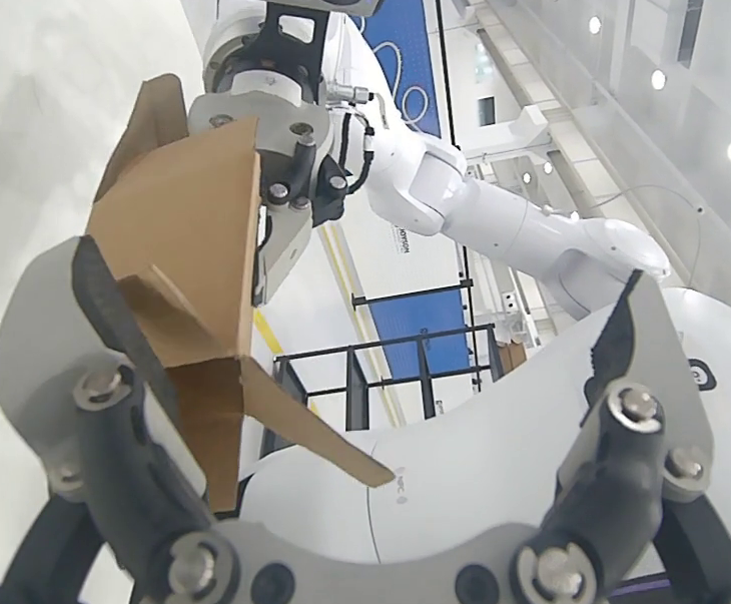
**Give the depth of the carton at column 197, row 233 relative to the camera. Tell me briefly.**
I'd say 165mm.

**how far away is the point at column 257, row 54 from the camera in this shot
Tell me briefly.**
Close to 259mm.

**What's the camera depth reading for the point at column 428, row 459? Tell me briefly.**
I'd estimate 528mm.

**What distance separates the point at column 715, row 536 from the carton at column 197, row 233? Tell me briefly.**
approx 157mm

